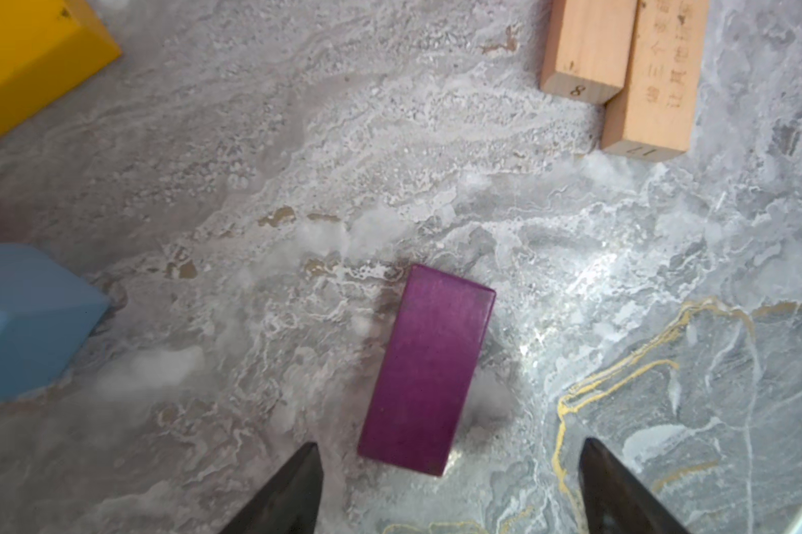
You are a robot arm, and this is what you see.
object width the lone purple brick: 0.03 metres.
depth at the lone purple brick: 0.11 metres.
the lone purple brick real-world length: 0.06 metres.
